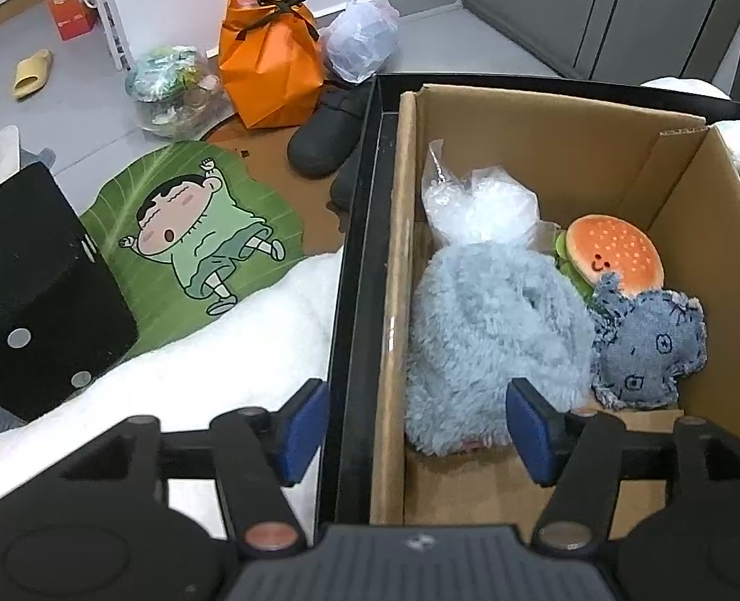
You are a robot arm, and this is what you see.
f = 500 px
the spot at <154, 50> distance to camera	90.7cm
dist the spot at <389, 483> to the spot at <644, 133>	19.6cm
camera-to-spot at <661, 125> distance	20.2cm
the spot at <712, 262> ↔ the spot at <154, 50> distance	107.8cm
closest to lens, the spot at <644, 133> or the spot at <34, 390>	the spot at <644, 133>
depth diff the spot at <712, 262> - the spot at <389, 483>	5.2cm
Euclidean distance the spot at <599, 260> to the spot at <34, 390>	77.2cm
